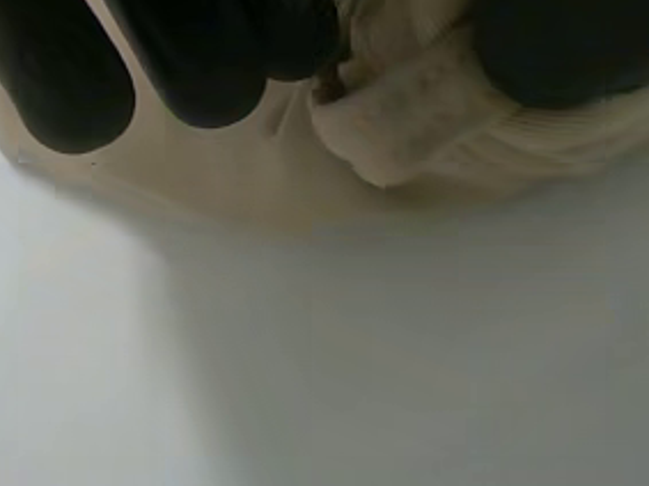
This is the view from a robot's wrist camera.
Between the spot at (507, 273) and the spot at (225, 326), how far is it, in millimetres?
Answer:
~60 millimetres
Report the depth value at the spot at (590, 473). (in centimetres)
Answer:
~13 centimetres
